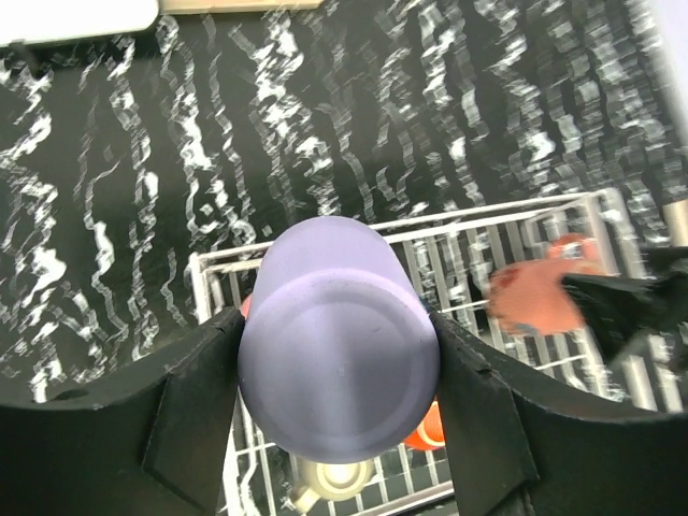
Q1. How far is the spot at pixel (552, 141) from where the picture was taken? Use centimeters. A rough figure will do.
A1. In camera coordinates, the spot at pixel (552, 141) has a depth of 57 cm.

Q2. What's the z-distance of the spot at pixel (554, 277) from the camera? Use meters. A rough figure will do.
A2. The spot at pixel (554, 277) sits 0.38 m from the camera.

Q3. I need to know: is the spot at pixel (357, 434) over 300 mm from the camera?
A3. No

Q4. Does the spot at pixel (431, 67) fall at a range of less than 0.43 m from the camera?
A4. No

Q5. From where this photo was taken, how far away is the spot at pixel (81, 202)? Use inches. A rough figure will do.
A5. The range from the camera to the spot at pixel (81, 202) is 17 in.

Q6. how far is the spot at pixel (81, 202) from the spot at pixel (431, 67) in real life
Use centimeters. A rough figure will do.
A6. Taking depth into account, the spot at pixel (431, 67) and the spot at pixel (81, 202) are 45 cm apart.

